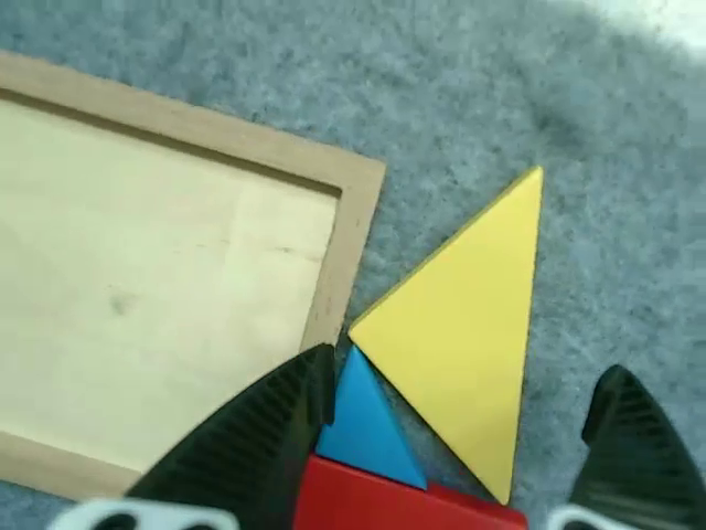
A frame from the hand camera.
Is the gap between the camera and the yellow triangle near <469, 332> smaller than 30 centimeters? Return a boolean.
True
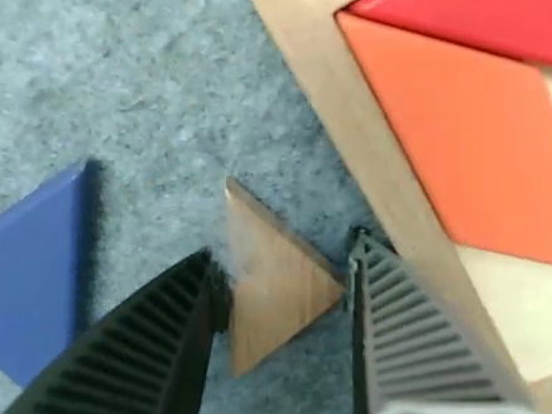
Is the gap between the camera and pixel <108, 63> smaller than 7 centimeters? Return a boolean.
False
